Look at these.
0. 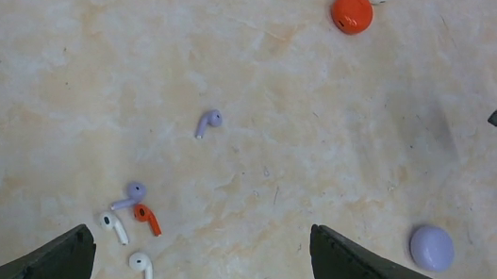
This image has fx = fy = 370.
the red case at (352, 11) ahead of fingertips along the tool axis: 33.7 cm
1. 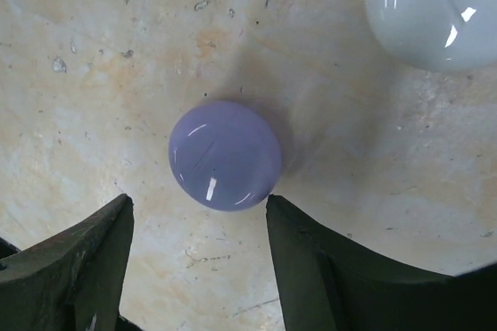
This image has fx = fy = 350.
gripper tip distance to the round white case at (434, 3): 10.4 cm
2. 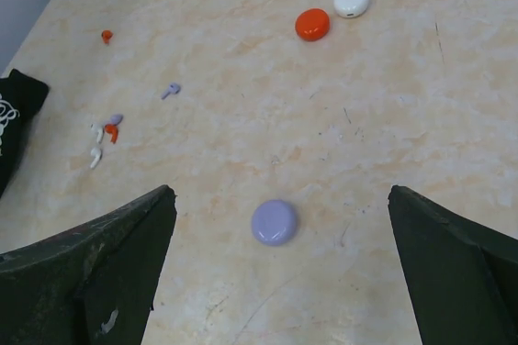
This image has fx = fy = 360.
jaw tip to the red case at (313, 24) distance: 38.9 cm
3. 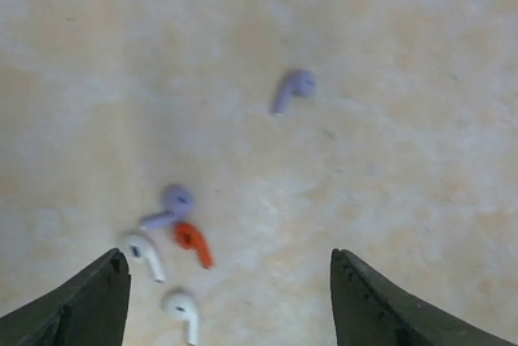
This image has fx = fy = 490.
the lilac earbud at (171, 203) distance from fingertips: 12.4 cm
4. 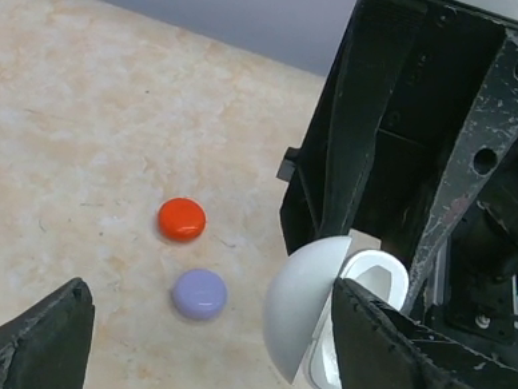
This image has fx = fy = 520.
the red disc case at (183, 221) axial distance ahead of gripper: 25.8 cm
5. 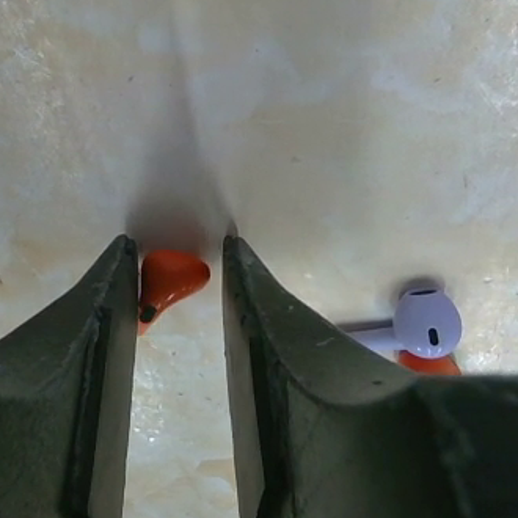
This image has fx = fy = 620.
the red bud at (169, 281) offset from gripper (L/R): left 0.3 cm
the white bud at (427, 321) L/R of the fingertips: right
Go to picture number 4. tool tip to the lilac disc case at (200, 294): 32.5 cm
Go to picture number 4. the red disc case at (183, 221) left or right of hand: left
